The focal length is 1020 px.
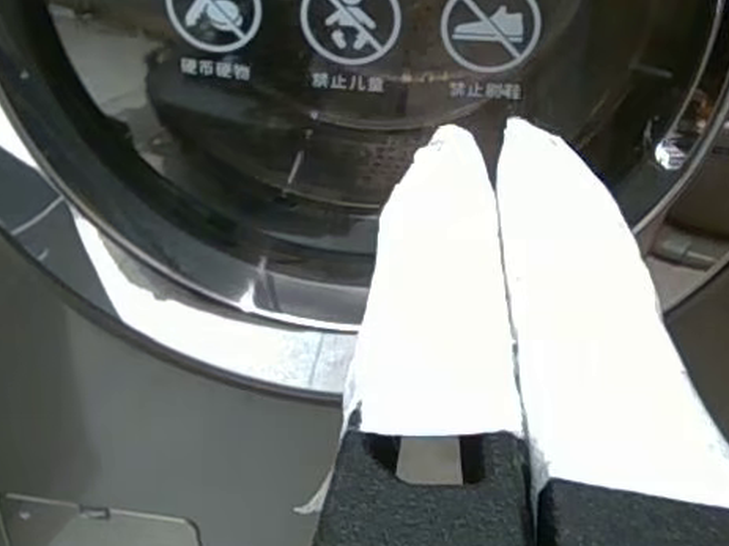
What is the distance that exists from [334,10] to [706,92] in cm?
20.8

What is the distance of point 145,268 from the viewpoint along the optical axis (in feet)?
2.097

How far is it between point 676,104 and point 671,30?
4.3cm

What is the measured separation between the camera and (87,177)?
2.011 ft

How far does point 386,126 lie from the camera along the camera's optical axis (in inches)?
22.75

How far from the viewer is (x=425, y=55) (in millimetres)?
553

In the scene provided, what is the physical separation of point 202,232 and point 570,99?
23.6 centimetres

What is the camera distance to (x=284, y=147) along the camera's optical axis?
1.943ft

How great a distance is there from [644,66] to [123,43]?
29.1 cm

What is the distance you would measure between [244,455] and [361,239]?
213 millimetres

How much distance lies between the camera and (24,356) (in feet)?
2.378

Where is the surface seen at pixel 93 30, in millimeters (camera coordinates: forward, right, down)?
(567, -152, -136)

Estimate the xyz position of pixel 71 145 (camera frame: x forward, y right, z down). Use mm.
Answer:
(603, -173, -76)

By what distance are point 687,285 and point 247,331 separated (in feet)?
0.904

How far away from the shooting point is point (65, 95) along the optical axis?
1.930 ft

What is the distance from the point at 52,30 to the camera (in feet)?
1.865

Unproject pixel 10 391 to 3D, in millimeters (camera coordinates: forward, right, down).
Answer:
(751, -256, 84)

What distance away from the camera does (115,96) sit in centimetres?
58.9
